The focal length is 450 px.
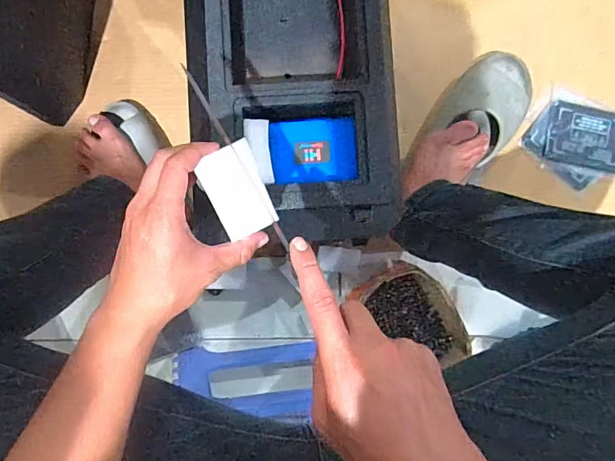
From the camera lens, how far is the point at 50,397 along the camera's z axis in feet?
1.018

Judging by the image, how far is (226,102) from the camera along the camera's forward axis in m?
0.470

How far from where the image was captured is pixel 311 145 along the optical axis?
50.7cm

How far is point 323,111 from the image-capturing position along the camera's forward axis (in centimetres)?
49.2

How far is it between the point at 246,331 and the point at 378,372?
53.1 cm

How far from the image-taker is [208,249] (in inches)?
13.41

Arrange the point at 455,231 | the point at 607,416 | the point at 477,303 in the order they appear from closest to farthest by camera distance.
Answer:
the point at 607,416, the point at 455,231, the point at 477,303

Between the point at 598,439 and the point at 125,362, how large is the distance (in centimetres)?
36.9

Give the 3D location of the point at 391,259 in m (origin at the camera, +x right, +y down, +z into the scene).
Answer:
(0.141, 0.049, 0.822)

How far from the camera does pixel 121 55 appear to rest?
75.1cm

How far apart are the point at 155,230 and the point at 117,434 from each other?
0.144 m

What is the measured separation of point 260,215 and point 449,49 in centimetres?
61.0

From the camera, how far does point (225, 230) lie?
35.1 cm

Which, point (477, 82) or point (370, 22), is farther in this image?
point (477, 82)

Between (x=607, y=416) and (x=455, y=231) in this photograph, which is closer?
(x=607, y=416)

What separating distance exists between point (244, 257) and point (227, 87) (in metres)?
0.211

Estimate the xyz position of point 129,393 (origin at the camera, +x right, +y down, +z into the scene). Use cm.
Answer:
(-12.8, 11.6, 31.5)

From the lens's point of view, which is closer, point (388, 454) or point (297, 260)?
point (388, 454)

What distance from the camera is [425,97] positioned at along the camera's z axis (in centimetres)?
82.2

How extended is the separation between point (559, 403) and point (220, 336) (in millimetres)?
514

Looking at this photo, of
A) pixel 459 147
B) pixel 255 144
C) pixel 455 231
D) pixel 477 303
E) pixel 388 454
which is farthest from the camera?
pixel 477 303

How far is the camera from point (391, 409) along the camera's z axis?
0.287 m

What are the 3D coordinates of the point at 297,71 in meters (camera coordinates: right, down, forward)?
(-0.015, -0.202, 0.563)
